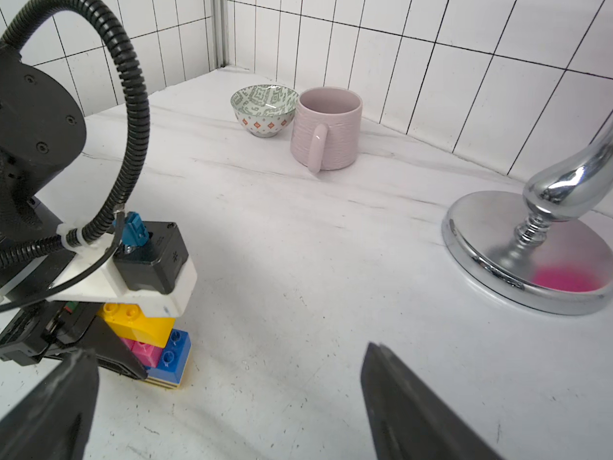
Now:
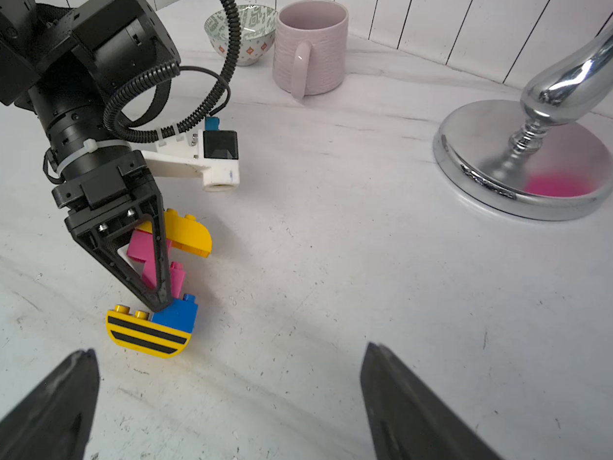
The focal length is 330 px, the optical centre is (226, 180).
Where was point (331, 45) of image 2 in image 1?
[347, 128]
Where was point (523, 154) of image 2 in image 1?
[528, 245]
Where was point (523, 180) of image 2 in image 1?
[530, 270]
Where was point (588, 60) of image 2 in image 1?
[581, 167]
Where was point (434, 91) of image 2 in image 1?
[441, 177]
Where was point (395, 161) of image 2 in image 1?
[405, 240]
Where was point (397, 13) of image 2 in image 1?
[407, 104]
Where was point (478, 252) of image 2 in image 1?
[489, 339]
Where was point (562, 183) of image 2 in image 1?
[568, 278]
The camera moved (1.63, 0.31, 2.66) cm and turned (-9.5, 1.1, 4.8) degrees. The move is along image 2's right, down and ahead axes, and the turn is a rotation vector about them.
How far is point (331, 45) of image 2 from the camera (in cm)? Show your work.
Same point in image 1: (347, 128)
Lens distortion: small, but non-square pixels can throw off triangulation
Estimated depth ≈ 41.1 cm
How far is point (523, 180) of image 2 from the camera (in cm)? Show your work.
Same point in image 1: (530, 270)
Lens distortion: small
With the camera's turn undone = (530, 270) rotated by (9.5, -1.1, -4.8) degrees = (515, 188)
Parallax in x = 515 − 523 = -8 px, too small to triangulate
Estimated depth ≈ 31.0 cm
